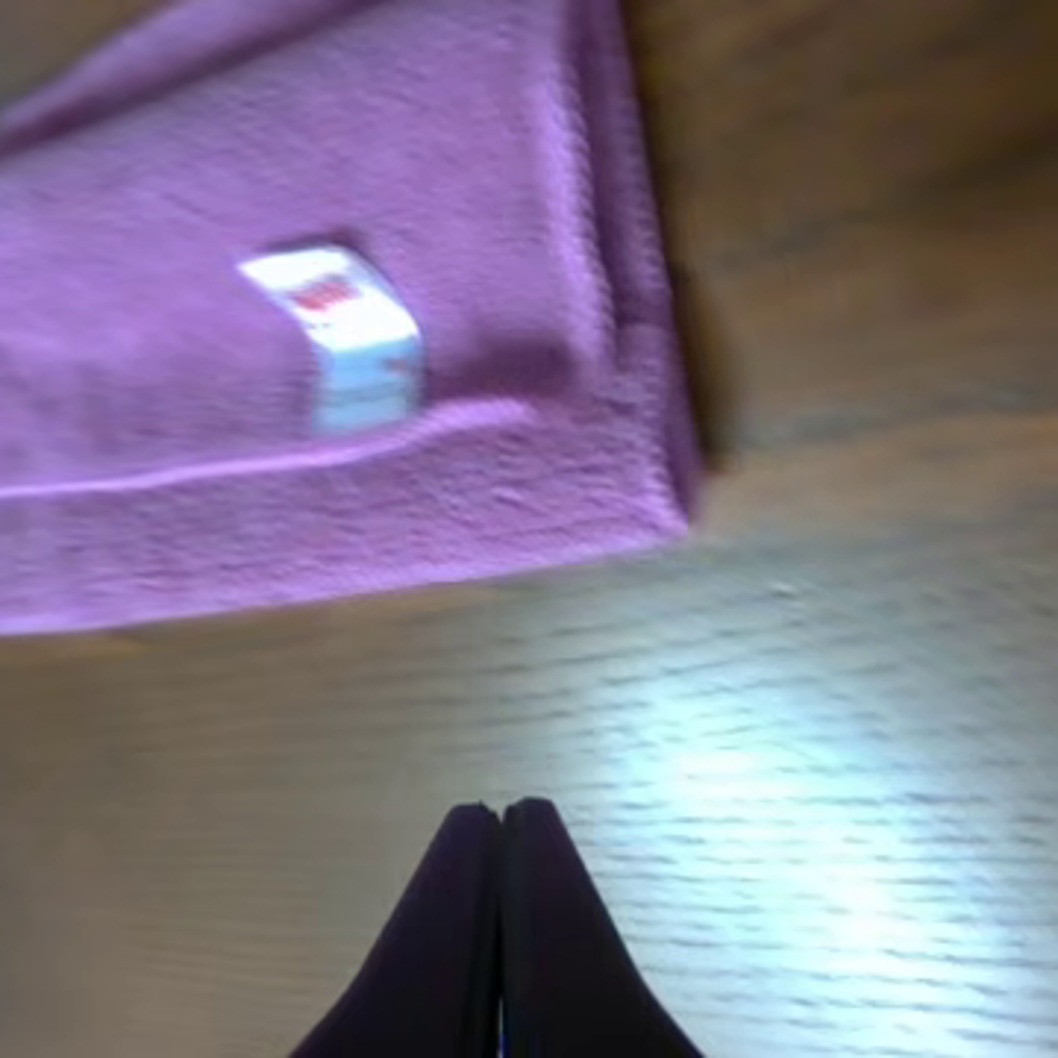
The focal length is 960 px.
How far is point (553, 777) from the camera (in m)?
0.192
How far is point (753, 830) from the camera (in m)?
0.174
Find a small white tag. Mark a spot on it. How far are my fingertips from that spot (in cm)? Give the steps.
Where the fingertips would meet: pixel (488, 874), depth ~ 9.5 cm
Small white tag: pixel (318, 280), depth ~ 16.7 cm
Ahead = object depth - fingertip depth = 16.7 - 9.5 = 7.2 cm
Right of the fingertips ~ -3.0 cm
Down from the fingertips ~ -7.7 cm
Distance = sqrt(ahead**2 + right**2 + down**2) = sqrt(7.2**2 + (-3.0)**2 + (-7.7)**2) = 11.0 cm
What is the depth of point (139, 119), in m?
0.173
